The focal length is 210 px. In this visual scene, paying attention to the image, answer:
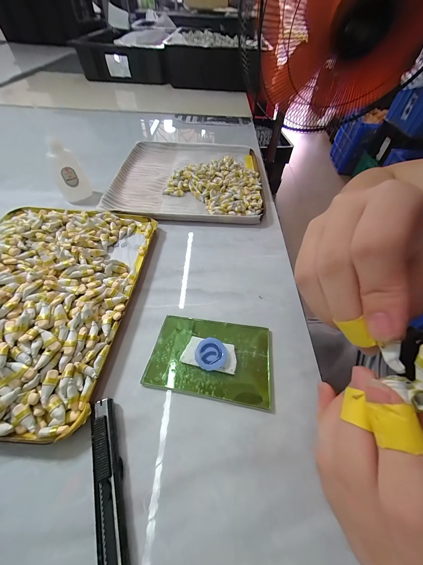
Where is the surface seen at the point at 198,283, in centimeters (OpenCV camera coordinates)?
(-1.4, 0.1, 23.8)

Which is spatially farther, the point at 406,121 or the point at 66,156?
the point at 406,121

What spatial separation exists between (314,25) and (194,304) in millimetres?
697

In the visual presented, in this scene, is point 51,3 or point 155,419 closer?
point 155,419

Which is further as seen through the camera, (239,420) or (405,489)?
(239,420)

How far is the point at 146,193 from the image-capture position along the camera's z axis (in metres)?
0.339

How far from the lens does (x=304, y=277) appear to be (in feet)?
0.390

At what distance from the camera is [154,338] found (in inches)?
7.80

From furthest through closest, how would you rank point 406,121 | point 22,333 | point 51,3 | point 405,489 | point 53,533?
point 406,121 > point 51,3 > point 22,333 > point 53,533 > point 405,489

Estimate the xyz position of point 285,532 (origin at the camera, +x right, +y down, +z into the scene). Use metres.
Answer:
(0.046, 0.154, 0.129)

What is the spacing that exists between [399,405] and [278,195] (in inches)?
80.90

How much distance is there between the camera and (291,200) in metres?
1.911

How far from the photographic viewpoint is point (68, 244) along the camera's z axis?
0.746 feet

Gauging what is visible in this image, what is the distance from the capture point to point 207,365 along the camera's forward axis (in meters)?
0.176

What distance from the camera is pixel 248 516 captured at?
5.23 inches

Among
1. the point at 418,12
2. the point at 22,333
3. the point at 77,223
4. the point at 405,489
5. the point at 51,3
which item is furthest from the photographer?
the point at 51,3

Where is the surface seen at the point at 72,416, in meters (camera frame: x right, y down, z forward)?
(-0.101, 0.097, 0.152)

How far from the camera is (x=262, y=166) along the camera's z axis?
410mm

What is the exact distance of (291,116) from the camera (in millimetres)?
906

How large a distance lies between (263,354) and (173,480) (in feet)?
0.363

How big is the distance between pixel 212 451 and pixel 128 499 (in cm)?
5.9

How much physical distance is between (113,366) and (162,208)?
0.228 metres

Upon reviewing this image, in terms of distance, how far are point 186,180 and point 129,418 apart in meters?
0.330
